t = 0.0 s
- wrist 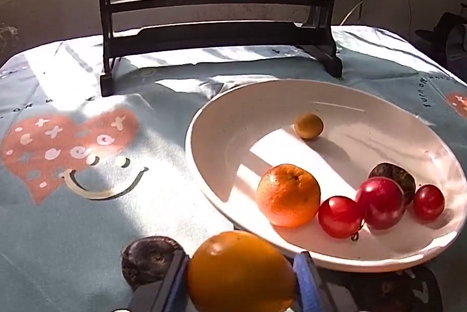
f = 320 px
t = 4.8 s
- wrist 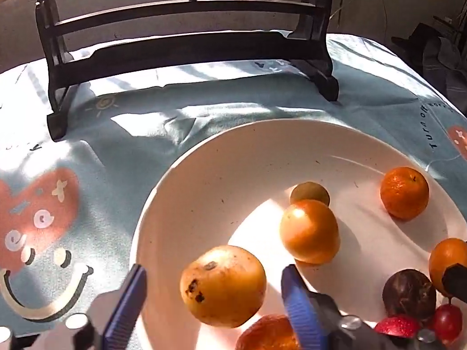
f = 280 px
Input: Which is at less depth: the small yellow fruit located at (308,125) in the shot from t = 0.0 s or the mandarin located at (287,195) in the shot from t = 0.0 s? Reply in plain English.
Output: The mandarin is nearer the lens.
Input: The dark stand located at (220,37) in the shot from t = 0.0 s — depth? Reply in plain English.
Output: Depth: 17.8 inches.
